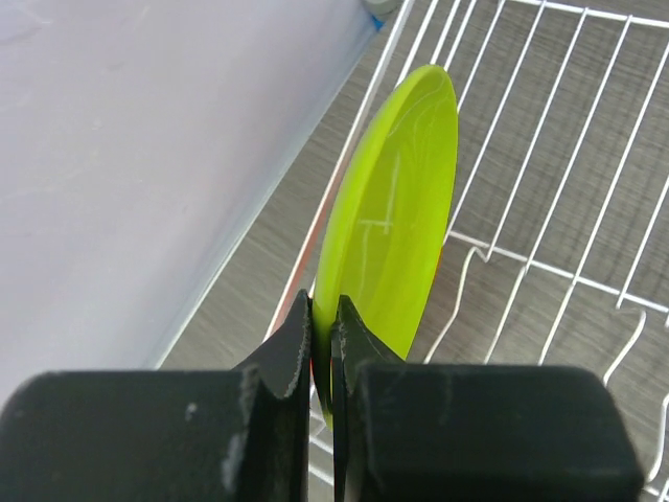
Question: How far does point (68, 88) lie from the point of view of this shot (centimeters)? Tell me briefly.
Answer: Along the camera's viewing axis, point (68, 88) is 20.2 cm out.

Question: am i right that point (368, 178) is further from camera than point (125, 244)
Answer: No

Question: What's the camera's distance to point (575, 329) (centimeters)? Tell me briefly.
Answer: The camera sees point (575, 329) at a depth of 29.4 cm.

